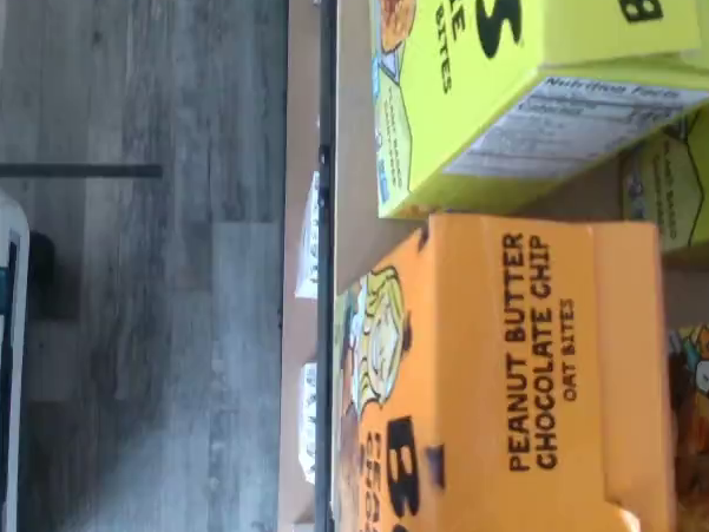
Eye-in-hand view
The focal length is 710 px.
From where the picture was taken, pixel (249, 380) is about 38.8 inches away.
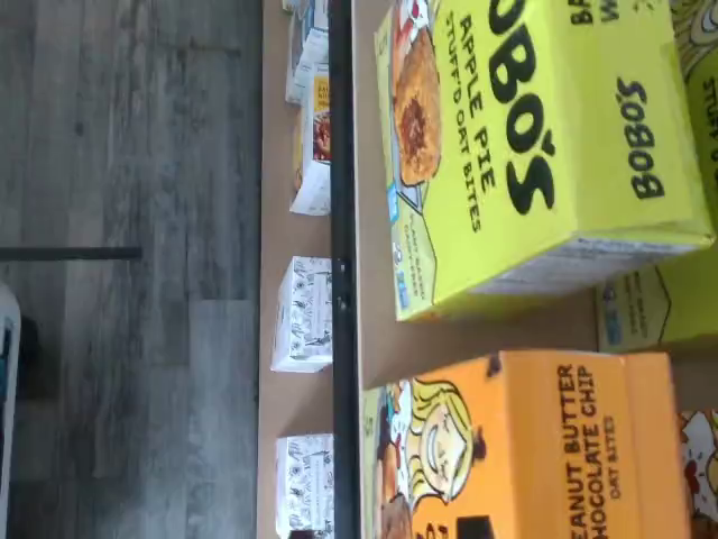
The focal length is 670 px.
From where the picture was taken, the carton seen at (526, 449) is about 6.6 inches away.
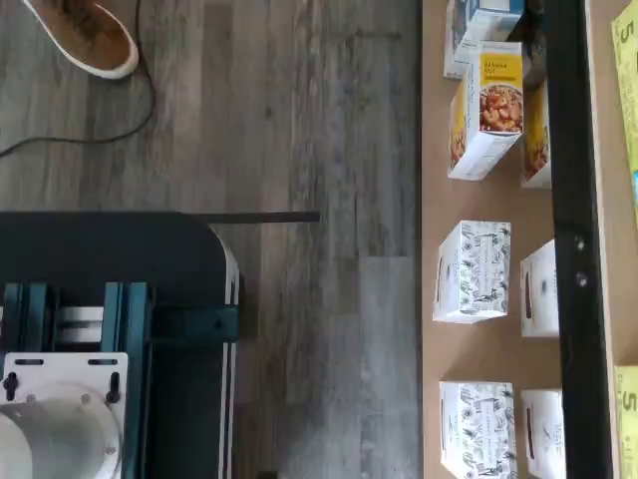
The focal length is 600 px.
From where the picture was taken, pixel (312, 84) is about 41.8 inches away.
